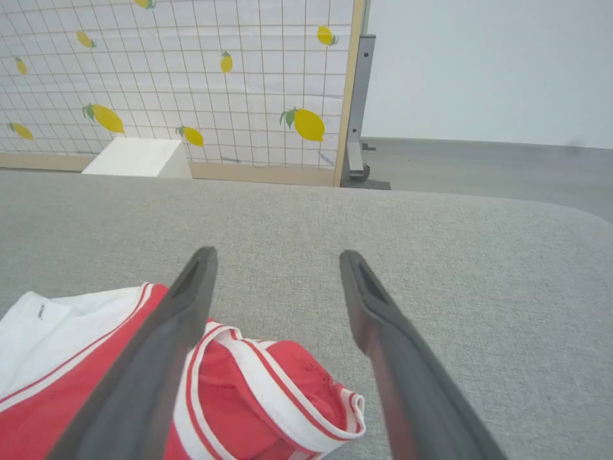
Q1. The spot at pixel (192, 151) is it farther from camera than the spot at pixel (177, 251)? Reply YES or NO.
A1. YES

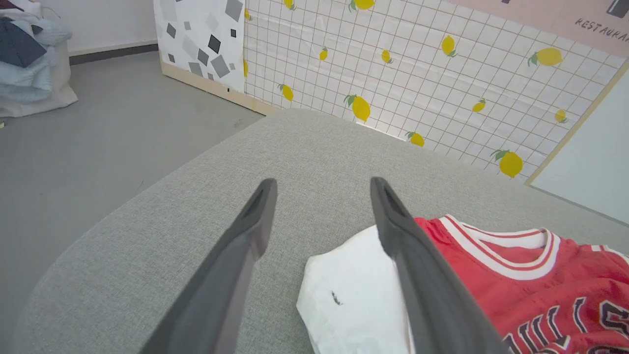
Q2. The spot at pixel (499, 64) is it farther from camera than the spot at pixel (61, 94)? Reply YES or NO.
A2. NO

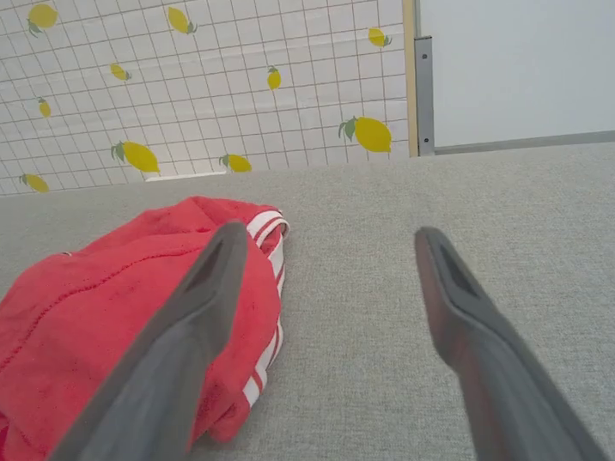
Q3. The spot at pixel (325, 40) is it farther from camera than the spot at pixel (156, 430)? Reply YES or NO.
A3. YES

